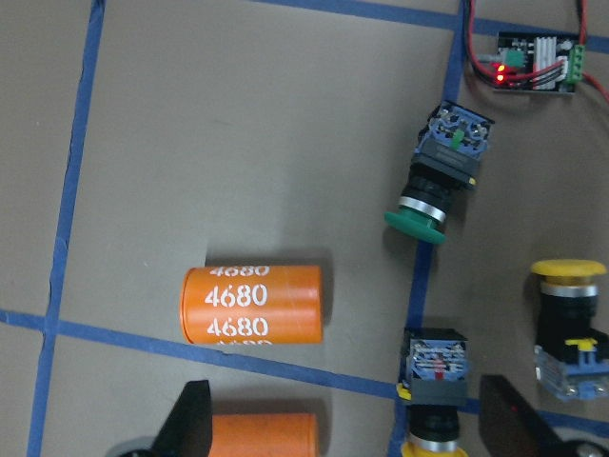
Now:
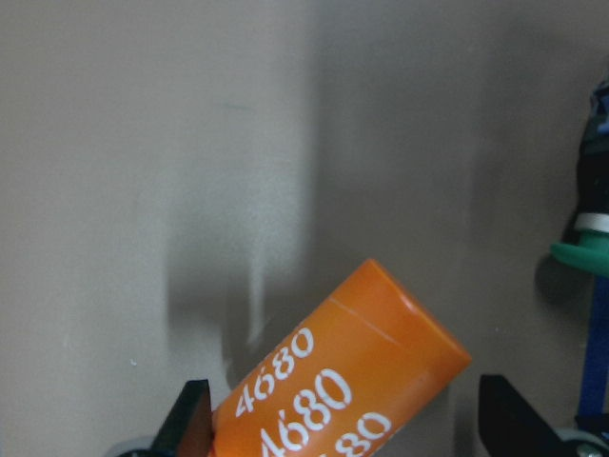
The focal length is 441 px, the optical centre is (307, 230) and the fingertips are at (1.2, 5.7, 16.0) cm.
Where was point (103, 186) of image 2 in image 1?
[143, 158]
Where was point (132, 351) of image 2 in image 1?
[146, 257]
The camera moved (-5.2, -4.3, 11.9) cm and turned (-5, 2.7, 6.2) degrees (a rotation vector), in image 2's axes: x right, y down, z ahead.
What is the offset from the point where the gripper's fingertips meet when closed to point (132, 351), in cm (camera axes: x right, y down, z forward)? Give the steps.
Same point in image 1: (146, 257)
Lens distortion: small
Without the rotation = (146, 257) rotated by (5, -2.7, -6.2) degrees = (124, 237)
Disparity in y = 237 - 351 = -114 px
Pixels from centre = 237 - 230 = 7 px
Depth = (focal length × move down - pixels from centre × move ahead) / disparity = (441 × (-4.3) - 7 × 11.9) / (-114) = (-1896.3 - 83.3) / (-114) = -1979.6 / (-114) = 17.4 cm
Right of the camera = (x - centre x) × depth / focal length = (132 - 307) × 17.4 / 441 = -6.9 cm
Down from the camera = (y - centre y) × depth / focal length = (351 - 230) × 17.4 / 441 = 4.8 cm
Offset = (right, down, depth) - fingertips = (-6.9, 4.8, 17.4) - (1.2, 5.7, 16.0) = (-8.1, -0.9, 1.4) cm
Between the fingers? no
